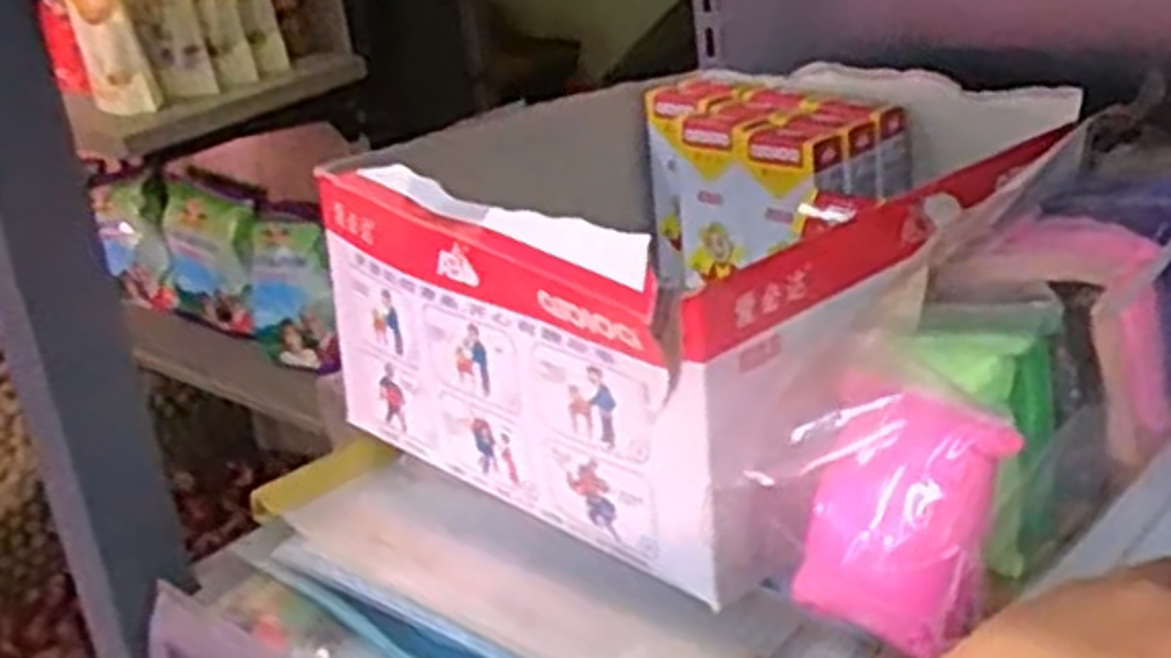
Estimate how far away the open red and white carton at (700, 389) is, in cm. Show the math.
Edge pixels: (319, 168), (1029, 168)
Real span ≈ 26.7 cm
Span in the image = 1029 − 319 = 710 px
Focal length ≈ 1280 px
Depth = focal length × real span ÷ span in the image = 1280 × 26.7 ÷ 710 = 48.1 cm
